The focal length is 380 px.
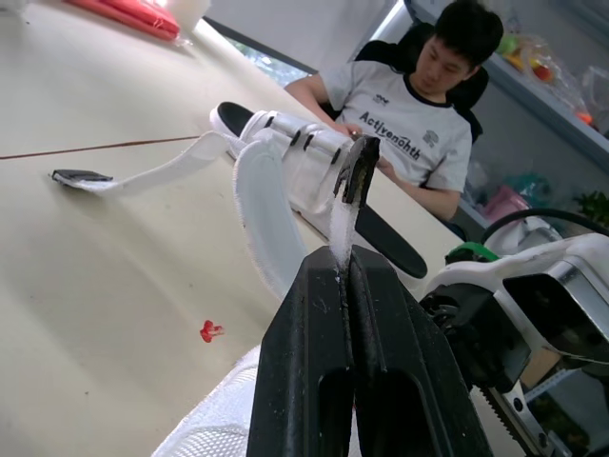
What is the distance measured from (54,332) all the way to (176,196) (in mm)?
129

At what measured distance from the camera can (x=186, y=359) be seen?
0.175 metres

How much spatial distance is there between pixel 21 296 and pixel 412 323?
0.519 feet

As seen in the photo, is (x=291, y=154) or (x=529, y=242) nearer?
(x=529, y=242)

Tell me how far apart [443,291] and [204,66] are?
0.458 meters

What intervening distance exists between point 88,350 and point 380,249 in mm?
243

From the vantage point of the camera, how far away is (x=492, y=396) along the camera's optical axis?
182mm

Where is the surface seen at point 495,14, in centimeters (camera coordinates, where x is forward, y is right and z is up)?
(102.9, 53.1, 59.6)

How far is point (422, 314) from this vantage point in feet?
0.229

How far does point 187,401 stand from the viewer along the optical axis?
159 millimetres

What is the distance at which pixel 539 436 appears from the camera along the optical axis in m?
0.181

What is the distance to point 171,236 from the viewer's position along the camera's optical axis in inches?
8.98

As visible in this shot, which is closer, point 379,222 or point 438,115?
point 379,222

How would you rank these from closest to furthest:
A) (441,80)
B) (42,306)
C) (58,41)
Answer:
(42,306) < (58,41) < (441,80)

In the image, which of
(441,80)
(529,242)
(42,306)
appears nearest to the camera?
(42,306)

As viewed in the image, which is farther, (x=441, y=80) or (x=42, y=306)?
(x=441, y=80)

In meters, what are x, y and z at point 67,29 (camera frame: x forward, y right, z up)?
(0.343, -0.220, 0.185)

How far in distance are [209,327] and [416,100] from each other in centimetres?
114.0

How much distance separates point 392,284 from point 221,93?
18.23 inches

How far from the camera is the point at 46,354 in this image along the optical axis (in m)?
0.140

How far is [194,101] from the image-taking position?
0.407 metres

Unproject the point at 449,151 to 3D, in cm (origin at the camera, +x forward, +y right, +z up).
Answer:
(116.5, 45.2, 24.0)

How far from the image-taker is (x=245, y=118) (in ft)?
1.263
